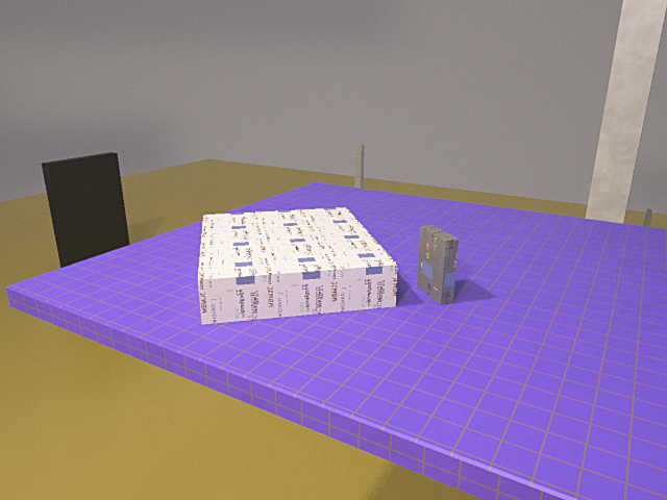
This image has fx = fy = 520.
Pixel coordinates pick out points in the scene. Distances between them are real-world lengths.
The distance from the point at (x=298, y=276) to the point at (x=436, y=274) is 6.4 in.
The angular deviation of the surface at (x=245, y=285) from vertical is 0°.
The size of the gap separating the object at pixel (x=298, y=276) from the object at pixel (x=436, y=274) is 1.8 in.
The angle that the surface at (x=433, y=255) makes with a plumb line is 0°.
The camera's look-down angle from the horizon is 20°.
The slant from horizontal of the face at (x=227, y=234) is 0°.
